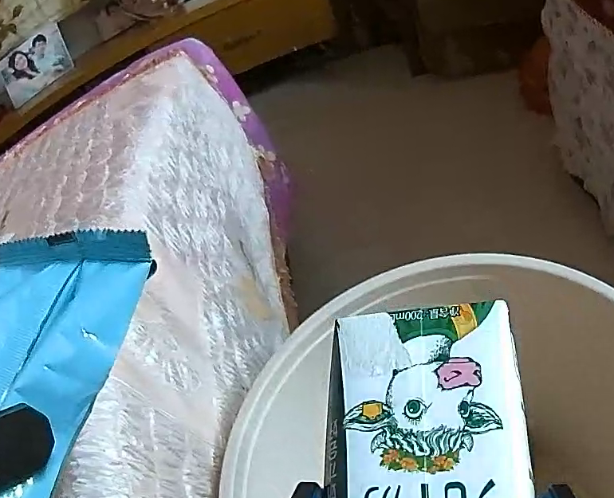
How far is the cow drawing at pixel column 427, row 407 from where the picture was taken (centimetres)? 10.3
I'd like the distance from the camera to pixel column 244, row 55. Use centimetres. 138.8
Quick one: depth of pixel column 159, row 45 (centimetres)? 131.9
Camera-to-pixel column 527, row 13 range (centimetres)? 113.4
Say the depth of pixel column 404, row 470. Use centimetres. 9.4
